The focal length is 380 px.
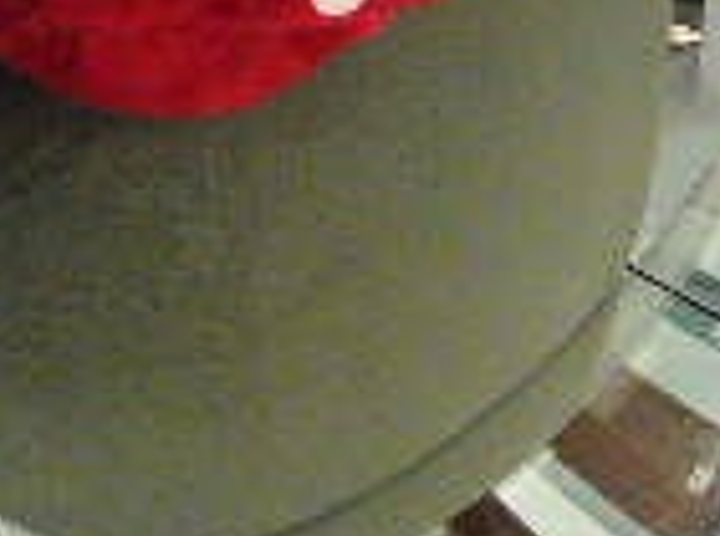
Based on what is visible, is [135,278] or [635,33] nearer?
[135,278]

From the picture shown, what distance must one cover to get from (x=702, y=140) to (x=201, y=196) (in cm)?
462.7

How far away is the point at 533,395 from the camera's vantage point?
51.5 cm

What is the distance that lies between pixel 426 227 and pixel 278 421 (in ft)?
0.490

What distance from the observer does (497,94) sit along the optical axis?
173mm

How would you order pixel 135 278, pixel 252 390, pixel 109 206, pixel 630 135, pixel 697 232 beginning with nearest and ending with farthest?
pixel 109 206
pixel 135 278
pixel 252 390
pixel 630 135
pixel 697 232

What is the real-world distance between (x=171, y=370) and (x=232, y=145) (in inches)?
4.53

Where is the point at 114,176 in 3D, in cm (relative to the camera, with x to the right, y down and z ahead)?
(-8.2, -2.4, 11.4)

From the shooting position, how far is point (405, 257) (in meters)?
0.207

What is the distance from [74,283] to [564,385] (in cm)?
66.0

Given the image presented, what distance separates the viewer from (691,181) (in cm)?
268.0

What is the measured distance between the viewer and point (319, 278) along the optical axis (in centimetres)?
18.5

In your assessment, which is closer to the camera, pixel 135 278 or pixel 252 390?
pixel 135 278

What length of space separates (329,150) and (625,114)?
0.899 ft

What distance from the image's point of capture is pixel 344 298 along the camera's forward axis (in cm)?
20.2

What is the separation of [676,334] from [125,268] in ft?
14.071

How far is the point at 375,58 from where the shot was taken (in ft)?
0.427

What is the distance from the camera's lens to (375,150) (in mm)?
156

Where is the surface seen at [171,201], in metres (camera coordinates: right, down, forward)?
(-0.067, -0.019, 0.129)

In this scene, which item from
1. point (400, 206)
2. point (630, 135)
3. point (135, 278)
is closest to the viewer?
point (135, 278)

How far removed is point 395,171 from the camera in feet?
0.553

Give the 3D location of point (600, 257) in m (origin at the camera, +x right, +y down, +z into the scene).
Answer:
(0.254, 0.008, 0.385)

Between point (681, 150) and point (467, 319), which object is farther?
point (681, 150)
